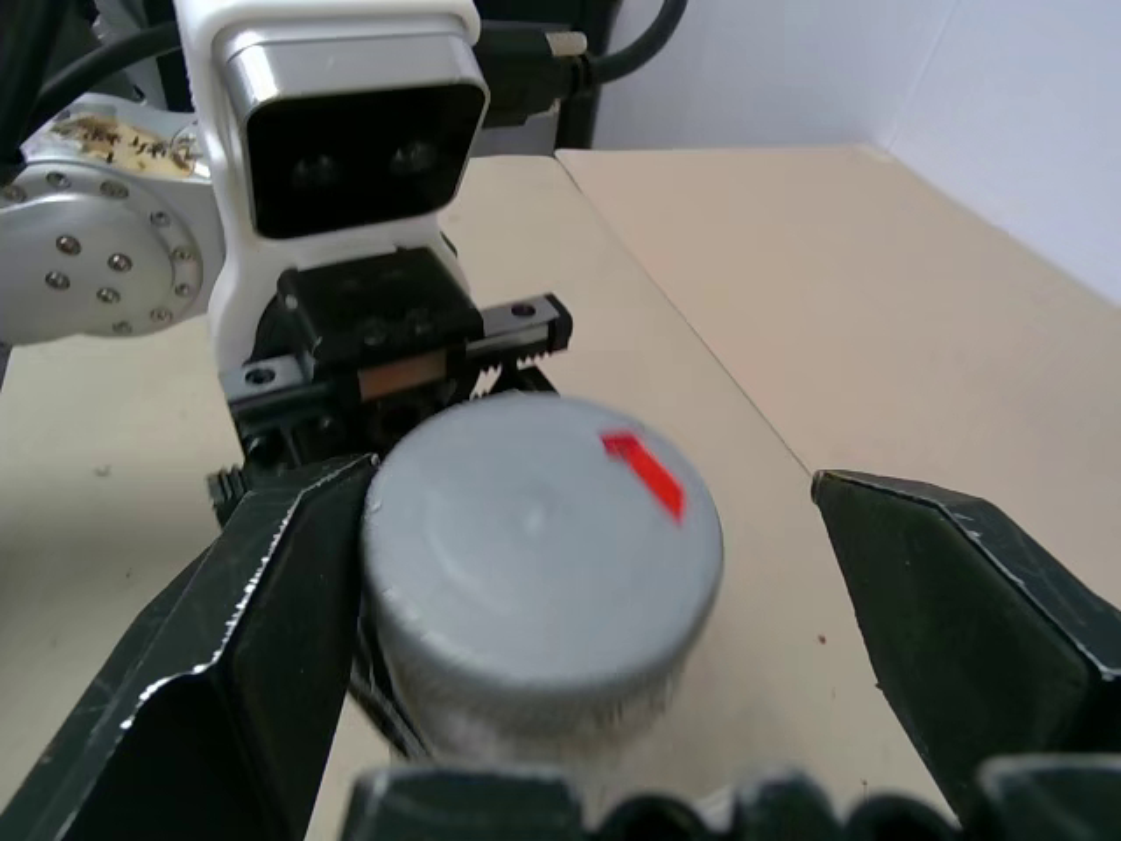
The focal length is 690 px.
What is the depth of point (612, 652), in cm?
7.9
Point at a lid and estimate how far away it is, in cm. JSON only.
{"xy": [542, 542], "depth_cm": 8.9}
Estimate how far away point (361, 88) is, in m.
0.113
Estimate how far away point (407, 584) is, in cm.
8.1
